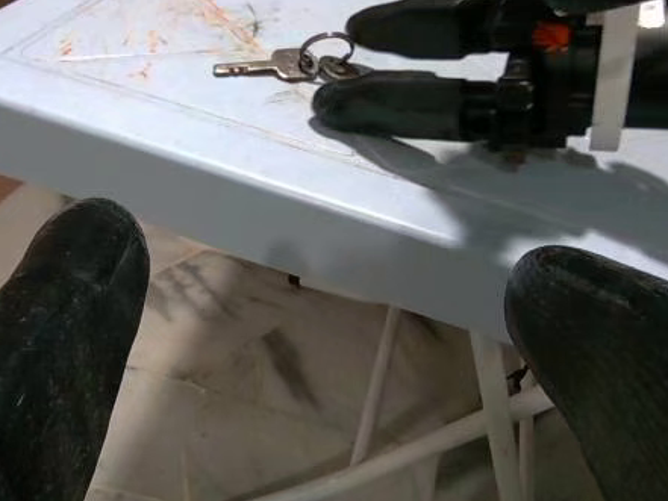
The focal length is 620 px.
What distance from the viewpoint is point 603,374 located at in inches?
3.15

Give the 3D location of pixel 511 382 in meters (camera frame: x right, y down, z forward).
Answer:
(0.153, 0.114, 0.550)

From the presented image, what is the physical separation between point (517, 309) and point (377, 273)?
134mm

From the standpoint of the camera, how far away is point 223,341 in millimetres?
997

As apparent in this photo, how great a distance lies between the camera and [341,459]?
905mm

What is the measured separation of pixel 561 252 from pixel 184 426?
874 millimetres

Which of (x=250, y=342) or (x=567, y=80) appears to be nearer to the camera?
(x=567, y=80)

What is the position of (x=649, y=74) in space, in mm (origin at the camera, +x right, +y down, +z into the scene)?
(107, -60, 213)

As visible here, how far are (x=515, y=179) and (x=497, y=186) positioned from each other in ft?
0.036

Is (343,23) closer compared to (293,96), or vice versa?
(293,96)

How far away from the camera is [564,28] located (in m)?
0.219

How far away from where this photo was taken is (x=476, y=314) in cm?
23.6

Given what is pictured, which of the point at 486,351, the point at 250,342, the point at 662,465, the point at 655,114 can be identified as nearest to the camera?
the point at 662,465

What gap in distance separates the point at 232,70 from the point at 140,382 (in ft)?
2.454

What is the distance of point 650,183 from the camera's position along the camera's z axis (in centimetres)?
26.9

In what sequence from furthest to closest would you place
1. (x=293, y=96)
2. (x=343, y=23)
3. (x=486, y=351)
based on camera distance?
(x=486, y=351), (x=343, y=23), (x=293, y=96)

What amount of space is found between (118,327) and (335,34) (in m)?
0.264

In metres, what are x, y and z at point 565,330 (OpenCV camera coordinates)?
(0.032, 0.011, 0.089)

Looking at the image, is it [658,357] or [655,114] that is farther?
[655,114]

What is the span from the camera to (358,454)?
0.810m

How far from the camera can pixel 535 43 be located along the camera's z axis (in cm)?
22.5

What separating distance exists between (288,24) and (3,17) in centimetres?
14.1

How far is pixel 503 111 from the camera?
8.89 inches
